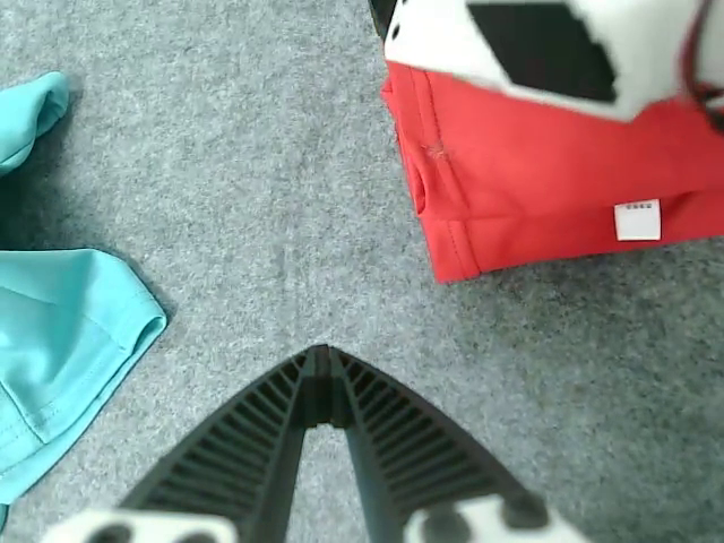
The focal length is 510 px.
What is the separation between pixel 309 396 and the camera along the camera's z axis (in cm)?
11.7

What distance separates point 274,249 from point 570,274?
13.7cm

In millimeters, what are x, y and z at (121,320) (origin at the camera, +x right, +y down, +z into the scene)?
(-120, 24, 258)

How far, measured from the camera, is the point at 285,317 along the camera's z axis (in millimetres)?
245

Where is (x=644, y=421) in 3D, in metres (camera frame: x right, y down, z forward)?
(0.113, 0.059, 0.203)

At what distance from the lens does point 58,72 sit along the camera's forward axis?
0.949 feet

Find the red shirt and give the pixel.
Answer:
[544, 191]

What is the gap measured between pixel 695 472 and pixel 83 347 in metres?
0.28

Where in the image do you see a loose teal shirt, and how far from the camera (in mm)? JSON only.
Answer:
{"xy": [57, 338], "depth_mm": 258}

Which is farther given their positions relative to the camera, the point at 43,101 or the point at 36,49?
the point at 36,49

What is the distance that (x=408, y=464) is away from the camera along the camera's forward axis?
8.9cm

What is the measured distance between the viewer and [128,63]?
0.30 m

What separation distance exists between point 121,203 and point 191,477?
0.23 m

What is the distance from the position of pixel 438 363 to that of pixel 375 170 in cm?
9.7

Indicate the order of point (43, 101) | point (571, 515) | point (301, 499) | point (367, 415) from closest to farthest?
point (367, 415) < point (571, 515) < point (301, 499) < point (43, 101)

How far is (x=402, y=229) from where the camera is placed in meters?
0.24

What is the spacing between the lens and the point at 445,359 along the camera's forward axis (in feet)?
0.74

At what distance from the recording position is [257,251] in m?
0.26

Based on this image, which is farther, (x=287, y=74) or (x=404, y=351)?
(x=287, y=74)
